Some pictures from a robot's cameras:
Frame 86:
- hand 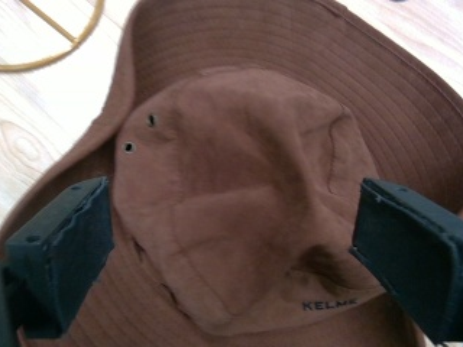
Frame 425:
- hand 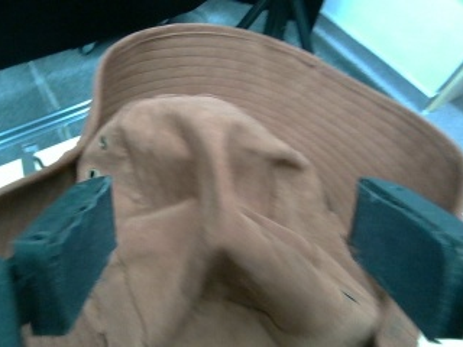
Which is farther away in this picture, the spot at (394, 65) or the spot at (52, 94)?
the spot at (394, 65)
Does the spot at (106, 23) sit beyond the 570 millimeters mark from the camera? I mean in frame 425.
yes
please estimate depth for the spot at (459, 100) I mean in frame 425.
1598 millimeters
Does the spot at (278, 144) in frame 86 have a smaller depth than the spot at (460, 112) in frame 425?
yes
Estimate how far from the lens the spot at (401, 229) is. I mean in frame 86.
80 millimeters
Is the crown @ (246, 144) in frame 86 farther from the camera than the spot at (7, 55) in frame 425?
no
